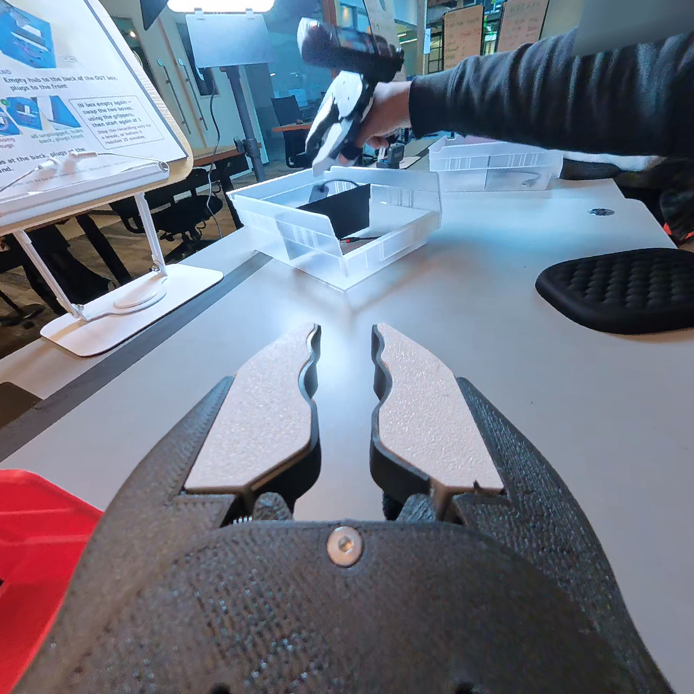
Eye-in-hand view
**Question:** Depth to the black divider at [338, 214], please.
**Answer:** About 498 millimeters

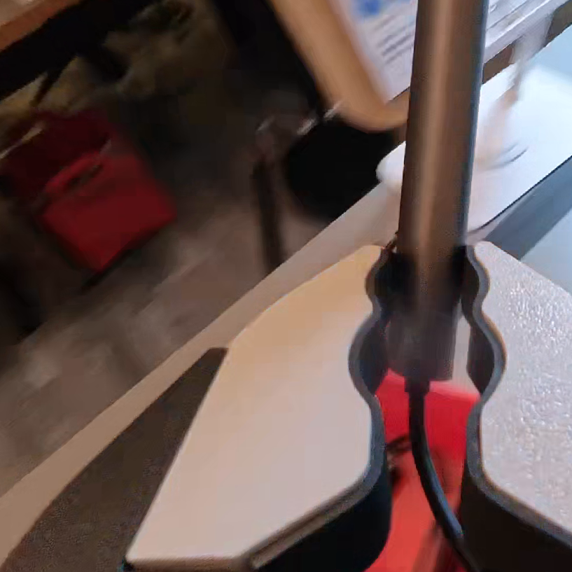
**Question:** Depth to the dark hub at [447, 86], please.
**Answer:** About 118 millimeters

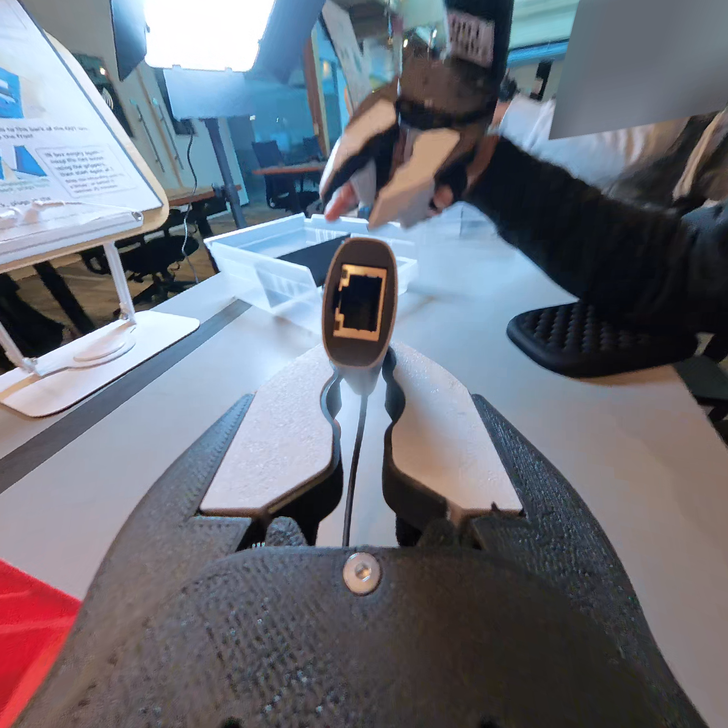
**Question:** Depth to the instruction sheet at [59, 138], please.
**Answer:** About 353 millimeters

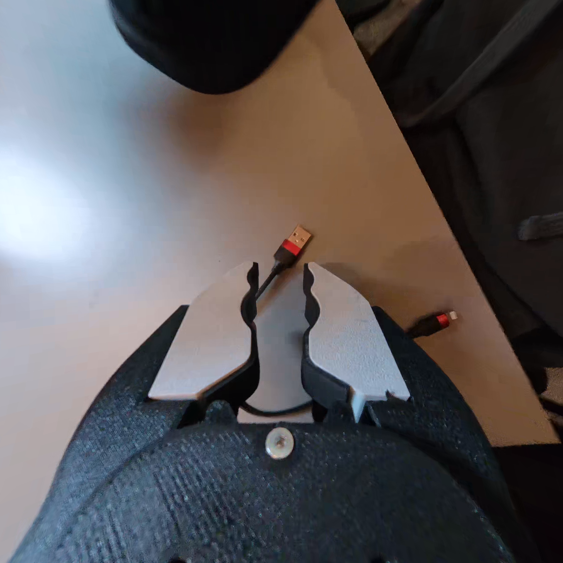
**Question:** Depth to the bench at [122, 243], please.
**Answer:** About 170 millimeters

